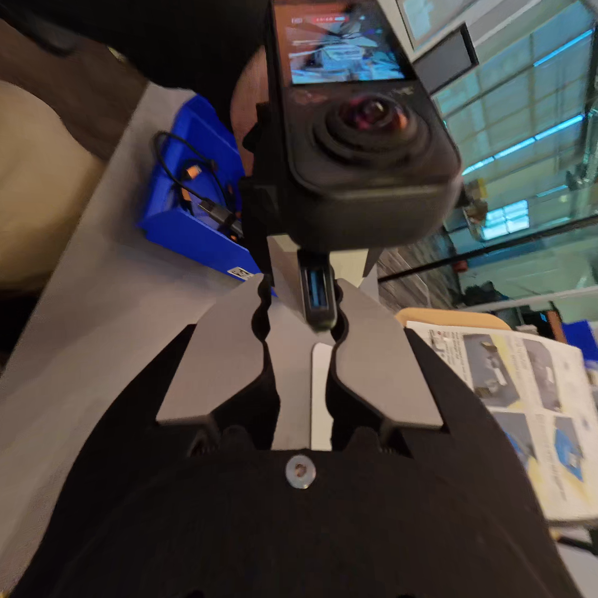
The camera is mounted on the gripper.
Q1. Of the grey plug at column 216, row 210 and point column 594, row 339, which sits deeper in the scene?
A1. Point column 594, row 339

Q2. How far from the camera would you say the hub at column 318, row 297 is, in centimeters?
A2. 7.6 cm

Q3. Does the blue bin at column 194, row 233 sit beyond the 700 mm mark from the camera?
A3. No

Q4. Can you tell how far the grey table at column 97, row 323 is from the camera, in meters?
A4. 0.262 m

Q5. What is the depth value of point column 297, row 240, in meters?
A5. 0.067 m

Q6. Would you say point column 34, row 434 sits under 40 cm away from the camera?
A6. Yes

